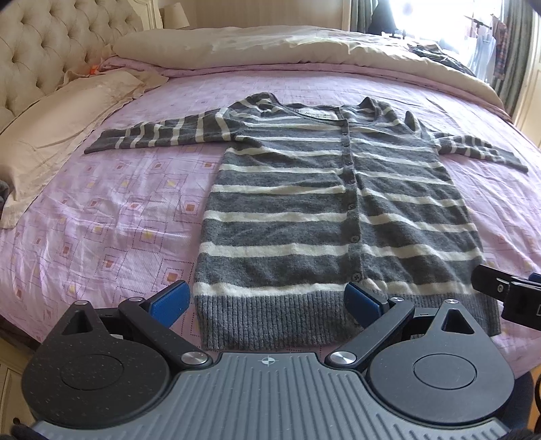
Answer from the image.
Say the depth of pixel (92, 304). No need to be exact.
20 cm
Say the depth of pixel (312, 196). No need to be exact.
28 cm
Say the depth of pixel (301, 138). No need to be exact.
36 cm
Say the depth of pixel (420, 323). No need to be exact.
8 cm
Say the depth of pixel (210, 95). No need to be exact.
56 cm
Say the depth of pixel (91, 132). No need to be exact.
50 cm
